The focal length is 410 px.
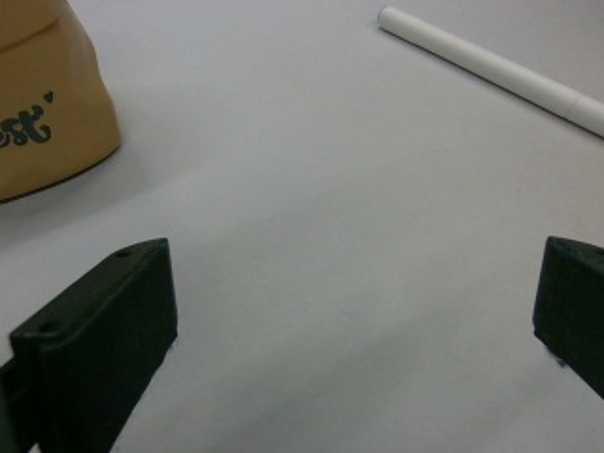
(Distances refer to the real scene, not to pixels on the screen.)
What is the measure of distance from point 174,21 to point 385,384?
238mm

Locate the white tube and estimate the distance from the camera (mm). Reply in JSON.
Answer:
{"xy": [510, 72], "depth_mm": 208}

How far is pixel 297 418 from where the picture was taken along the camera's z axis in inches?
4.68

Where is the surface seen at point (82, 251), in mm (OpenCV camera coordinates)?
(-80, 9, 153)

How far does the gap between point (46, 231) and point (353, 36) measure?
0.632 ft

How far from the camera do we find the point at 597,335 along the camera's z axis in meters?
0.07

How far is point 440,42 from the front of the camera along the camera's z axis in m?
0.23

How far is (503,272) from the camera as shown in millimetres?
148

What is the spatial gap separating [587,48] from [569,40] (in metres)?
0.01

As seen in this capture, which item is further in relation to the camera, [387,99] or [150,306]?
[387,99]

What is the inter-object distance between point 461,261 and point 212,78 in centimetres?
15.5

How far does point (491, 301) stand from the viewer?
0.14m

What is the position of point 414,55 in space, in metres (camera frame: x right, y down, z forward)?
(0.065, -0.099, 0.232)

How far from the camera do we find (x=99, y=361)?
0.07 m

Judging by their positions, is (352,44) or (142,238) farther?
(352,44)

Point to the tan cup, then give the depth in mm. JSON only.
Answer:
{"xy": [4, 99], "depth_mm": 134}

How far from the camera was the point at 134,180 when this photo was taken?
174 mm

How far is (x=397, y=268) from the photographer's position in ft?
0.49

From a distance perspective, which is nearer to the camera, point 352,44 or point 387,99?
point 387,99
